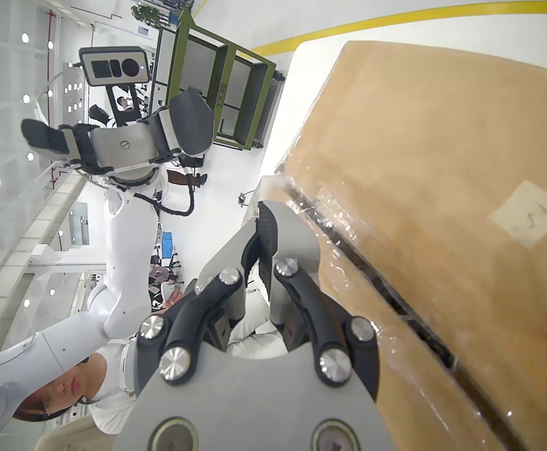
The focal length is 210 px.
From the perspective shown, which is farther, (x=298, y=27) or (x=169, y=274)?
(x=169, y=274)

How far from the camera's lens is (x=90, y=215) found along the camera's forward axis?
17.353 ft

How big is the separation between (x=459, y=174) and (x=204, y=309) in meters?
0.123

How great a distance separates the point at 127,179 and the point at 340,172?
24.0cm

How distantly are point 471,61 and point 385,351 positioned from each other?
0.154m

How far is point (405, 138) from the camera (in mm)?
113

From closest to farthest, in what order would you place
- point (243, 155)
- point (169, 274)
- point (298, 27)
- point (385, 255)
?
point (385, 255) < point (298, 27) < point (243, 155) < point (169, 274)

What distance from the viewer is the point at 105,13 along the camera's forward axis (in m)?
4.140

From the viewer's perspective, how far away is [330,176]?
0.518 feet

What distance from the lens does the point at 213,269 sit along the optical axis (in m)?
0.090

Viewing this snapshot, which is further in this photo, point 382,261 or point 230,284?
point 382,261

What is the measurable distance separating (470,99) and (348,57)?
86mm

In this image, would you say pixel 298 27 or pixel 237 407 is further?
pixel 298 27

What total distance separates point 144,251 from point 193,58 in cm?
156.8

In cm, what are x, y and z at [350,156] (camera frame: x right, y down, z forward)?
(5.2, -4.7, 14.3)

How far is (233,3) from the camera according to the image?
227.9cm

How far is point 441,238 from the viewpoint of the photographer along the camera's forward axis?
10.1 centimetres

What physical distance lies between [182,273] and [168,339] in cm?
413.1

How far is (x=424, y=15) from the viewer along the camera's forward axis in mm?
733

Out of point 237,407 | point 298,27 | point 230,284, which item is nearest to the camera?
point 237,407

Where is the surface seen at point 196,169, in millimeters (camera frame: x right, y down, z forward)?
(-1176, -838, 3108)

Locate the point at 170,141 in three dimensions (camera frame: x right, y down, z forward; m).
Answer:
(-0.104, -0.084, 0.202)

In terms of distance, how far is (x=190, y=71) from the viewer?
1385 millimetres
